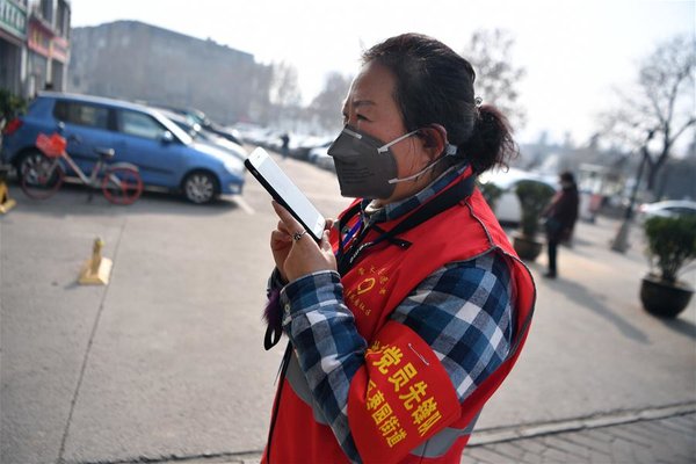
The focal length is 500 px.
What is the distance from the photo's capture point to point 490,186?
1139 cm

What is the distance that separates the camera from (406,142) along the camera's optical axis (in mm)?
1385

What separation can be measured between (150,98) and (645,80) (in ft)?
118

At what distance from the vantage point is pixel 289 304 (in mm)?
1224

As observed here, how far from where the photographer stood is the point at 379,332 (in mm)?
1161

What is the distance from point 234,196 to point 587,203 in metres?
17.4

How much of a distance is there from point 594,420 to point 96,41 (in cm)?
588

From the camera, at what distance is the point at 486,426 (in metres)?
3.60

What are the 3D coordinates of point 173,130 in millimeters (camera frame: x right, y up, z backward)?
(-3304, 1921, -9461)

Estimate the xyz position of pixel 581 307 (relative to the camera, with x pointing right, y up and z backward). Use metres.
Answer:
(3.28, -1.07, -7.01)

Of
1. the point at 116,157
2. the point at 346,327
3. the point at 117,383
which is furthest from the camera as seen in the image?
the point at 116,157

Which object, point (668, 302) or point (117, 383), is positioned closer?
point (117, 383)

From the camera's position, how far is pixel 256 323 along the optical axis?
4621mm

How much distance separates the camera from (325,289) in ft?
3.90

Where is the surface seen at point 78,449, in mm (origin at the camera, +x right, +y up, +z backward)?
(-1391, -1122, -2578)

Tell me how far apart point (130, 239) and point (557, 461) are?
5401 millimetres

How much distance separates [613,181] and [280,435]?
33.4m

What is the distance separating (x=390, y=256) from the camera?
4.20 feet

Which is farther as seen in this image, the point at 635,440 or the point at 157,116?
the point at 157,116

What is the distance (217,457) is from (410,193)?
2.09 metres

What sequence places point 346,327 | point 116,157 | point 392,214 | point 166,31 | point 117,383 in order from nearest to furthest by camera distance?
1. point 346,327
2. point 392,214
3. point 117,383
4. point 166,31
5. point 116,157

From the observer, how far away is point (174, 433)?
9.37ft

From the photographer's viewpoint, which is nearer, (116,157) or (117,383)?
(117,383)
